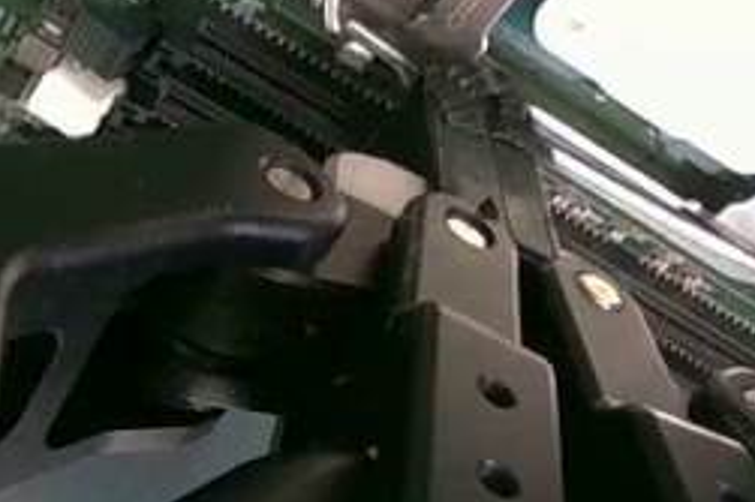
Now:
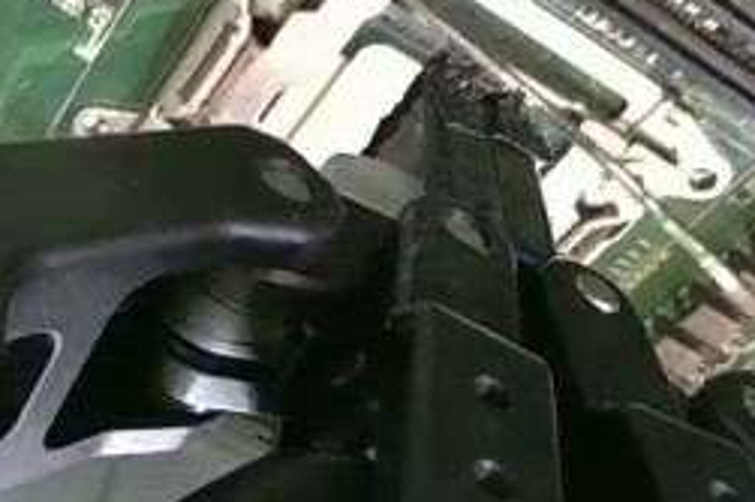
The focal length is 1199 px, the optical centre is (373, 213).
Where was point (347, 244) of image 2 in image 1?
on the gripper
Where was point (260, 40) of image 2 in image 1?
out of view
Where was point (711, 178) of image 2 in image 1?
out of view
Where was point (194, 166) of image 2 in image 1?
on the gripper
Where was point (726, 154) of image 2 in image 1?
out of view
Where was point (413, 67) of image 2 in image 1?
out of view
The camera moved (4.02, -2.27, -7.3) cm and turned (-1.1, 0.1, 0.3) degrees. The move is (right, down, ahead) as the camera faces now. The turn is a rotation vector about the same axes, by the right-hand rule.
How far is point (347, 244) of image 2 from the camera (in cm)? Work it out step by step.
Same point in image 1: it moves with the camera, so can't triangulate
Depth ≈ 11.7 cm
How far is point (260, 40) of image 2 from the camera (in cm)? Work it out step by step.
Same point in image 1: out of view, so can't triangulate
Depth ≈ 19.9 cm
